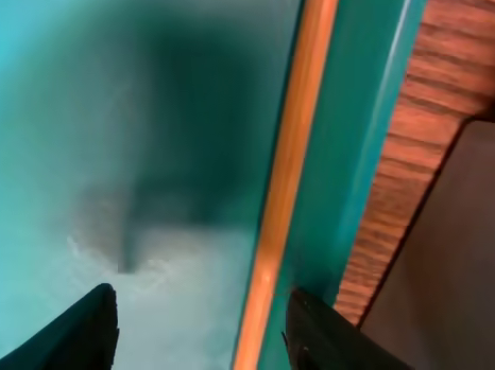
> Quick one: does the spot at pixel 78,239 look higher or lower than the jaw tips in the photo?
In the photo, the spot at pixel 78,239 appears higher than the jaw tips.
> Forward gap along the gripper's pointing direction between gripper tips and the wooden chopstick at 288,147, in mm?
13 millimeters along the approach axis.
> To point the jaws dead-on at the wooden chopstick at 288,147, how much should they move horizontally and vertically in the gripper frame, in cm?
The gripper should go 2.3 centimeters to the right and 4.1 centimeters up.
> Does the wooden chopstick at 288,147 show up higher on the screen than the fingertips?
Yes.
